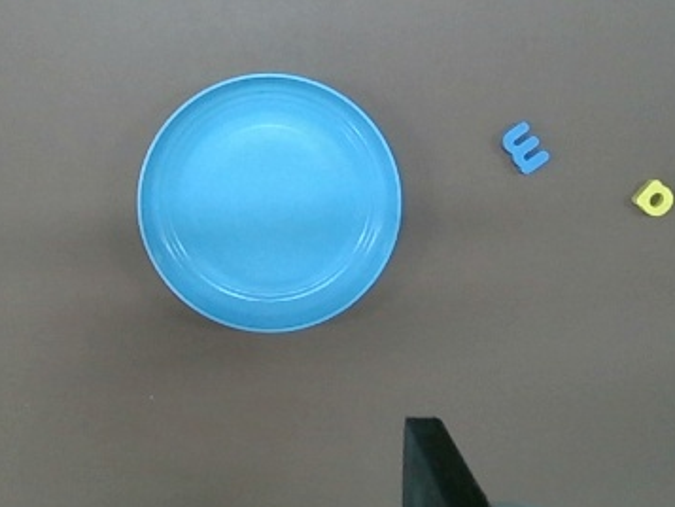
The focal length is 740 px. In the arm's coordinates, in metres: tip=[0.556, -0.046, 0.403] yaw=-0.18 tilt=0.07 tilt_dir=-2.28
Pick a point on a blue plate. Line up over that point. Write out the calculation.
Blue plate: at (271, 197)
Going straight down, the gripper lands at: (243, 158)
Gap right in the image ~ 0.021 m
Gap up in the image ~ -0.030 m
Image right, in the arm's axes = (cos(yaw), sin(yaw)) = (cos(-0.18), sin(-0.18)) = (0.984, -0.179)
Image up, in the arm's axes = (-sin(yaw), cos(yaw)) = (0.179, 0.984)
Move = gap right * image right + gap up * image up = 0.021 * (0.984, -0.179) + (-0.030) * (0.179, 0.984) = (0.015, -0.033) m
New position = tip + move = (0.556, -0.046) + (0.015, -0.033) = (0.571, -0.079) m
Distance to move = sqrt(0.015**2 + (-0.033)**2) = 0.036 m
Lined up already (within 0.02 m)? 0.036 >= 0.02, so no
